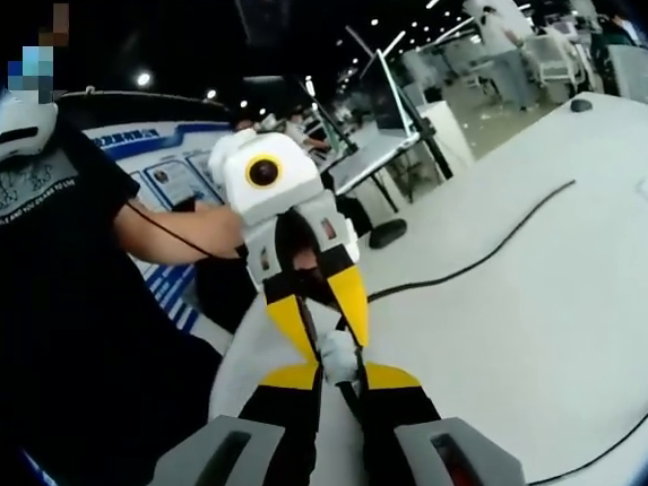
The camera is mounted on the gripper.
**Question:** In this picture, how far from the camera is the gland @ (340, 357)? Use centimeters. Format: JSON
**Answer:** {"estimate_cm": 11.0}

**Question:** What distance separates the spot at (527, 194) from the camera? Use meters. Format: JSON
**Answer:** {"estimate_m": 0.326}

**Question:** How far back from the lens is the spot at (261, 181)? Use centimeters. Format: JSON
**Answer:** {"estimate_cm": 15.7}

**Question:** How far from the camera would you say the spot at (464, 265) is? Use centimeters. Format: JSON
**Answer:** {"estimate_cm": 33.3}

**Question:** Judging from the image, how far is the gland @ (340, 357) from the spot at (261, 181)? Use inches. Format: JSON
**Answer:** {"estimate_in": 4.8}

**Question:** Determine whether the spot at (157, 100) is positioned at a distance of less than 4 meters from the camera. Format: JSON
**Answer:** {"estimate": true}

